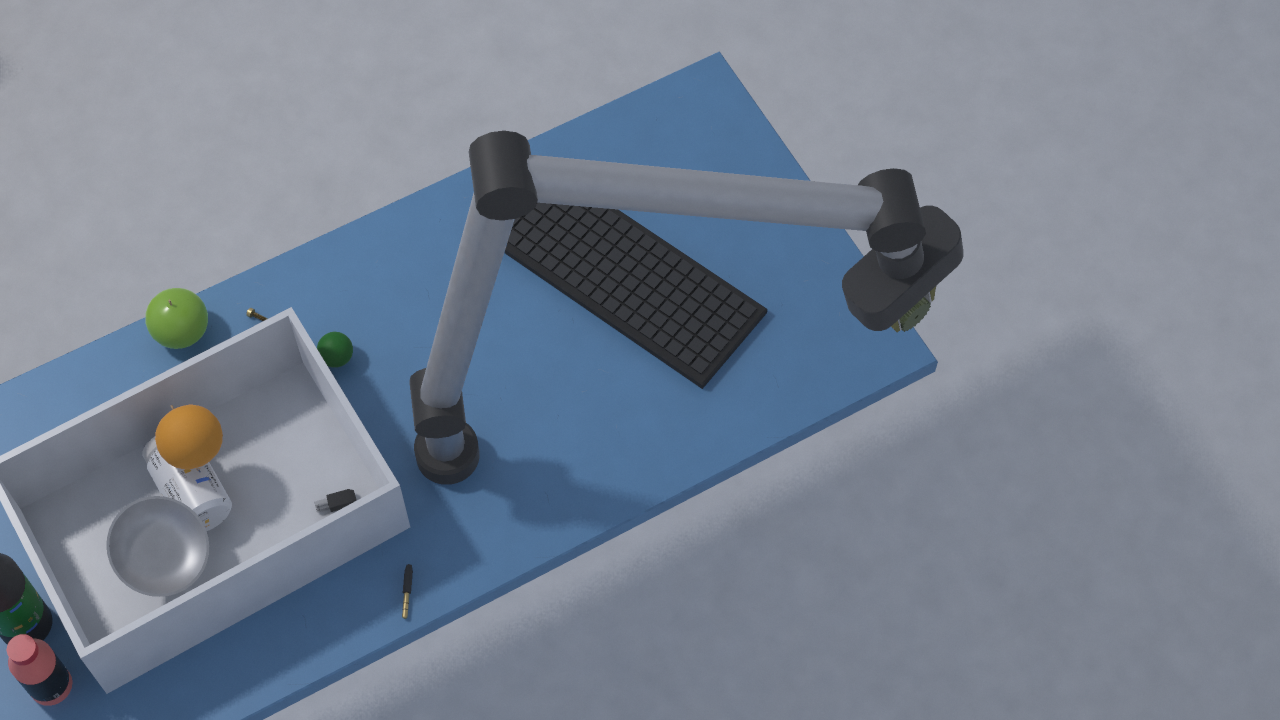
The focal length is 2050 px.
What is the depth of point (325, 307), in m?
2.475
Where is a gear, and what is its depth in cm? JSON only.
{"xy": [915, 314], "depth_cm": 222.5}
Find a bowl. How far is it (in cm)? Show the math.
Pixel: (157, 546)
Opposite edges: (121, 510), (193, 582)
Apparent size = √((193 - 121)² + (582 - 510)²) = 102 px
Actual size ≈ 11.2 cm
Depth = focal length × actual size / apparent size = 2050 × 11.2 / 102 = 225.1 cm
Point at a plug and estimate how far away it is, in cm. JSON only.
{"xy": [407, 589], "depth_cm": 229.9}
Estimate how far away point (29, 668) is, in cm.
215.9
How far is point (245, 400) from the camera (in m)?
2.414
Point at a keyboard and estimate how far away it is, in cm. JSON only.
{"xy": [637, 285], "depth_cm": 247.2}
